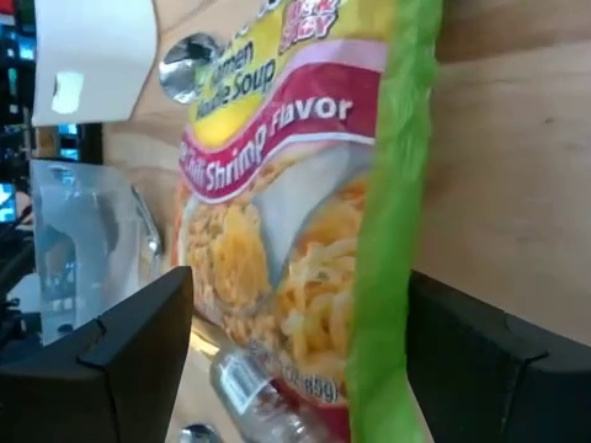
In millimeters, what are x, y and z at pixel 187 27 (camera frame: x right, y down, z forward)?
(-69, -124, 249)

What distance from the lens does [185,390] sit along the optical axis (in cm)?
30.4

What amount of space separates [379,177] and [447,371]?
0.041 m

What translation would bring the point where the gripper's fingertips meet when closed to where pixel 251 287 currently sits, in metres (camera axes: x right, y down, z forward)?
(-0.013, 0.002, 0.011)

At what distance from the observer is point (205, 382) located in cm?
26.9

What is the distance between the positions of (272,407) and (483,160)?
97 mm

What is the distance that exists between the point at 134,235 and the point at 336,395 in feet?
1.016

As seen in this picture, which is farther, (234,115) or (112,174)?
(112,174)

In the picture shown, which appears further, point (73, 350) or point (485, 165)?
point (485, 165)

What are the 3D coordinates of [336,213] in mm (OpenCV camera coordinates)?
(9, -2, 96)

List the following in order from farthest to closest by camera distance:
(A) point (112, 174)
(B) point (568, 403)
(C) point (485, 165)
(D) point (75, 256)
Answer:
(D) point (75, 256), (A) point (112, 174), (C) point (485, 165), (B) point (568, 403)

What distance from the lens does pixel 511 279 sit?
105mm

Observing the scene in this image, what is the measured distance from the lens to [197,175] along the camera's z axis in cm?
15.0

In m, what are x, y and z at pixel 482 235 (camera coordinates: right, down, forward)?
(0.049, 0.004, 0.110)

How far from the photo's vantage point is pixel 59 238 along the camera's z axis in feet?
1.406

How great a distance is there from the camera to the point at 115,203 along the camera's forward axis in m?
0.353

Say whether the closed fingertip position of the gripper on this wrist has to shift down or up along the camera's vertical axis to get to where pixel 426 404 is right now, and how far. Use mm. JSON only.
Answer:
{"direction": "down", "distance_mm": 21}

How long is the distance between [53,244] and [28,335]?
4.266ft

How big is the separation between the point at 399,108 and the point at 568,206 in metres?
0.044

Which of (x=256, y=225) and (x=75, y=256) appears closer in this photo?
(x=256, y=225)

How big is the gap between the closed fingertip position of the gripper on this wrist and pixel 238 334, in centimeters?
3.6

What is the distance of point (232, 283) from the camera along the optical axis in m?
0.130

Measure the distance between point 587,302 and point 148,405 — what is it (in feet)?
0.309

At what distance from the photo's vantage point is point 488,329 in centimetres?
7.2

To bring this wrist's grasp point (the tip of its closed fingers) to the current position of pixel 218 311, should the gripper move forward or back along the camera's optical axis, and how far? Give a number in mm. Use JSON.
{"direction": "forward", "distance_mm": 31}

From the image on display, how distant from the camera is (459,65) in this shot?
0.364ft

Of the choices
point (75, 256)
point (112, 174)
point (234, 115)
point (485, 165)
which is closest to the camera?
point (485, 165)
